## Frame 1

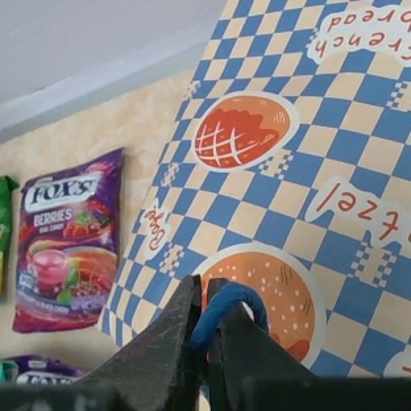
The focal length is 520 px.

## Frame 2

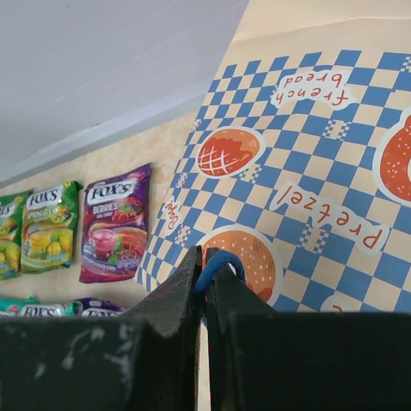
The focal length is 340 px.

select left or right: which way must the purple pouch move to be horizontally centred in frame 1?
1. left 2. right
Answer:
2. right
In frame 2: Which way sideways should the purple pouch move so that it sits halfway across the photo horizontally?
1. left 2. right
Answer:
2. right
